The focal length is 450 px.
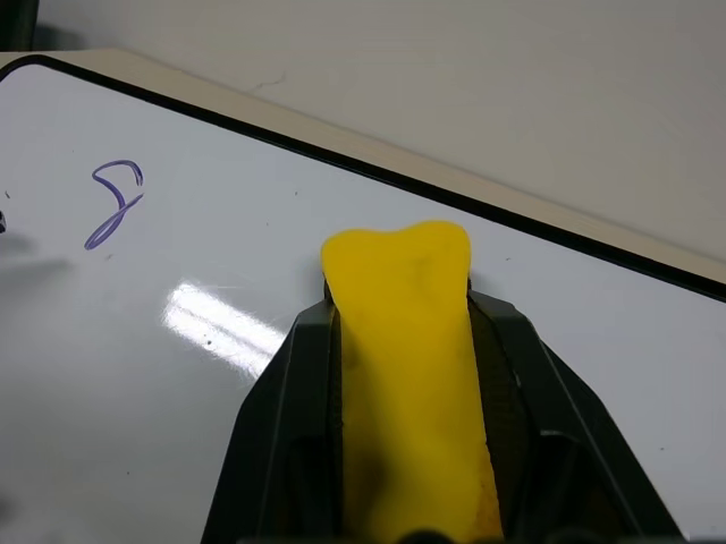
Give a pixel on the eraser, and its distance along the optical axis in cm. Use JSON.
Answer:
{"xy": [402, 339], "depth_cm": 9.0}

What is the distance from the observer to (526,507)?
0.221 feet

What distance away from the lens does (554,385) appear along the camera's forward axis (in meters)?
0.068

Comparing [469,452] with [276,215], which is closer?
[469,452]

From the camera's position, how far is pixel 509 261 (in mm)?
112

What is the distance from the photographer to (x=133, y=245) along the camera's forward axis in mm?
126

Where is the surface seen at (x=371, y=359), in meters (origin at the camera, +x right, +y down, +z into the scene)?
(0.003, 0.018, 0.090)

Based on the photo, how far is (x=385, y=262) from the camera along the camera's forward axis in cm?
10.1

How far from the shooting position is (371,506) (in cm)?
8.0

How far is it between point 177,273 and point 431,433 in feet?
0.259

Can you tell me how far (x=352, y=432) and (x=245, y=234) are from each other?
2.53 inches

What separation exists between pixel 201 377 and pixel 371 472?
0.164 feet

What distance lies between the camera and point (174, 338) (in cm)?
11.4

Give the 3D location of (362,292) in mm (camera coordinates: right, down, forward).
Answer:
(1, 5, 97)

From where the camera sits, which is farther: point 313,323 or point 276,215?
point 276,215

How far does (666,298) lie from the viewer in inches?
4.26

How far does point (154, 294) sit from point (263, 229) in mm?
34

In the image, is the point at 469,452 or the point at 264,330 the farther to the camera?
the point at 264,330
